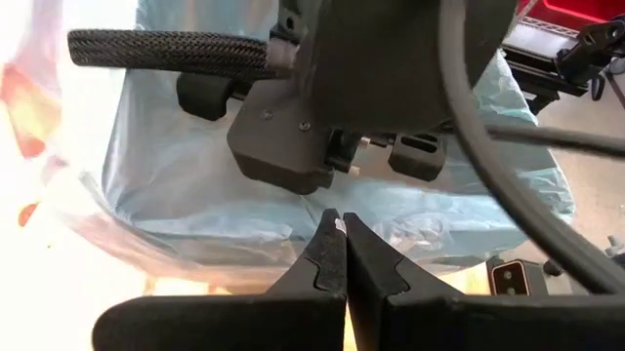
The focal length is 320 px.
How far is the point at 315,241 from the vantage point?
84 millimetres

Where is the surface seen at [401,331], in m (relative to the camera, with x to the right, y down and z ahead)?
(0.015, 0.026, 0.053)

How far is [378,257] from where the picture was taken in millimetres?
74

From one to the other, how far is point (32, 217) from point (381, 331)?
36.3 cm

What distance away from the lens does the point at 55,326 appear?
259mm

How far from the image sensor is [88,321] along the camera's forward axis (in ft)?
0.873

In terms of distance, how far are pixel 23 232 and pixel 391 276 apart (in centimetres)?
36.0

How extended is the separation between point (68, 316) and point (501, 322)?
1.112 ft

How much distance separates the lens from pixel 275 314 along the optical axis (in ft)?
0.113

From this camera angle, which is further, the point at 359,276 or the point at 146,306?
the point at 359,276

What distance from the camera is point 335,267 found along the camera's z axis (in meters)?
0.070

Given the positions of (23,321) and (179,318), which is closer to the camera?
(179,318)

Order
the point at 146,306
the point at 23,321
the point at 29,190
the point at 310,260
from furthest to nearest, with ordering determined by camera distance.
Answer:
the point at 29,190 → the point at 23,321 → the point at 310,260 → the point at 146,306

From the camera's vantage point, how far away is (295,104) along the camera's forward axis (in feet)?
0.493

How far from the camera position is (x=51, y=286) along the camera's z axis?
0.892ft

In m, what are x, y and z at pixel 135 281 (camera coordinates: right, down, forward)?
(-0.165, 0.095, 0.289)

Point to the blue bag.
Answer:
(196, 185)

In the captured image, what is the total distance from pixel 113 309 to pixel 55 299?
0.320 meters
